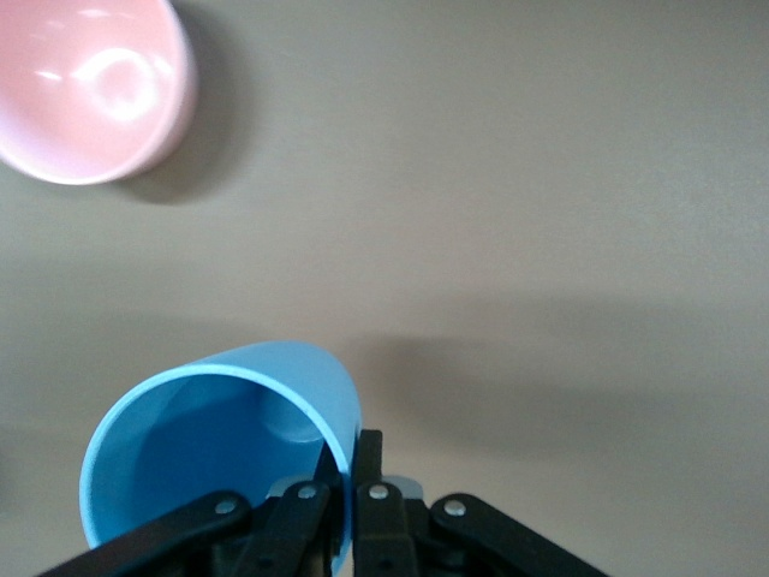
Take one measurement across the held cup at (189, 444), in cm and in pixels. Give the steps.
Actual span ≈ 7.2 cm
Endpoints: (93, 433), (353, 463)
Apparent span = √((353 - 93)² + (463 - 433)²) = 262 px
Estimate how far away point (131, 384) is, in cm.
34.3
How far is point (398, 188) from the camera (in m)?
0.311
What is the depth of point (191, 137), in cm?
31.4
